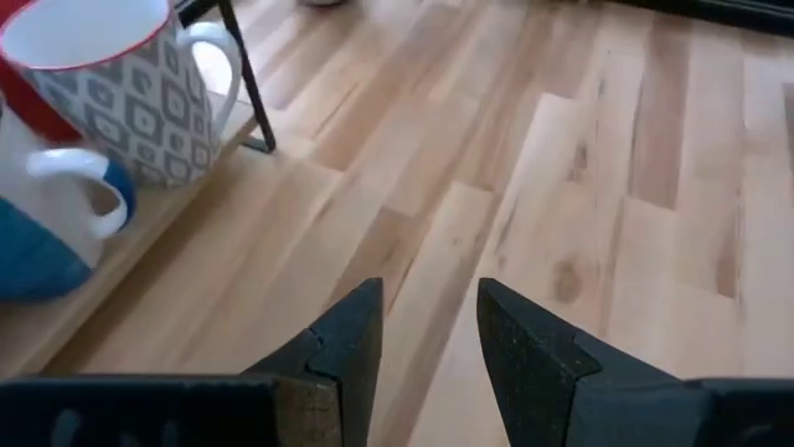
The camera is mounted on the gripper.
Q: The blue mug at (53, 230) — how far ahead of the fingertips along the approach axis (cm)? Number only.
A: 9.2
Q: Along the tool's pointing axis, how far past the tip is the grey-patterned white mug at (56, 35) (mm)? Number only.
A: 131
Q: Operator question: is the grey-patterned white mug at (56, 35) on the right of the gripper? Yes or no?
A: no
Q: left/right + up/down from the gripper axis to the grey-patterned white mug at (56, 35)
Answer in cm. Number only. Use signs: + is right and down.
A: [-18.9, -7.8]
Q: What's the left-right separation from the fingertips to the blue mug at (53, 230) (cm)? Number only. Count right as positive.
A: -18.6
